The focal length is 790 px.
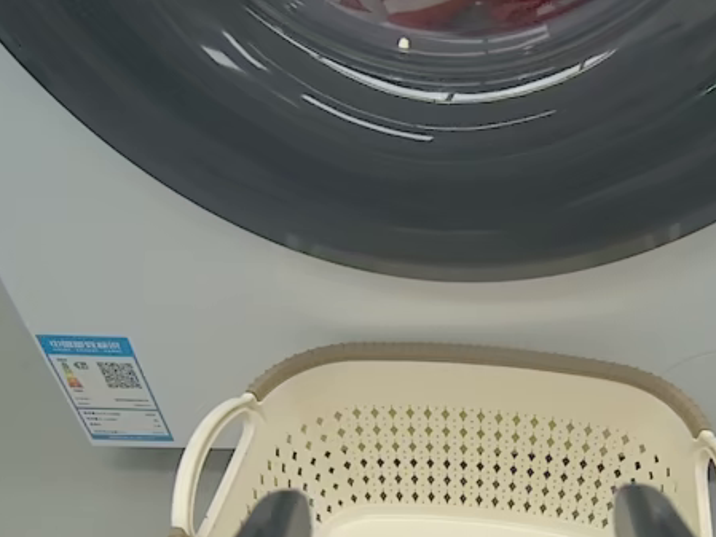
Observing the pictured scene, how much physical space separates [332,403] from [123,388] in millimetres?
158

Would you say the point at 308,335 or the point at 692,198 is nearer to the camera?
the point at 692,198

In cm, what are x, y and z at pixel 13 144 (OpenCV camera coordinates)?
(-18.2, -6.4, 44.9)

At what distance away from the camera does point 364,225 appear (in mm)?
386

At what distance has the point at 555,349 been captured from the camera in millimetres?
475

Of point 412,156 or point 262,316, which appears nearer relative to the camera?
point 412,156

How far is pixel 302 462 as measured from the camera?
19.67 inches

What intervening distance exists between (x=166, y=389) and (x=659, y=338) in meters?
0.330

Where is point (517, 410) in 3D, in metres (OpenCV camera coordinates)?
(0.101, 0.091, 0.480)

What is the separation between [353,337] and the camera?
0.493 meters

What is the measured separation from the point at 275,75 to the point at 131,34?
2.49 inches

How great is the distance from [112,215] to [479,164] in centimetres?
21.9

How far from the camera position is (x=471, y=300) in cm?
46.3

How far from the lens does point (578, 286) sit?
1.455 feet

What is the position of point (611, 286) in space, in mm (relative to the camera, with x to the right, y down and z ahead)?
(146, 11, 440)

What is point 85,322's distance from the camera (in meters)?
0.523

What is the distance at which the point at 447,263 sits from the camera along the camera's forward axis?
1.273 feet

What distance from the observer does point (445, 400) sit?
0.490m

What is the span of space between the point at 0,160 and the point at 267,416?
0.202m

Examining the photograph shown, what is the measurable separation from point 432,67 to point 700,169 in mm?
141
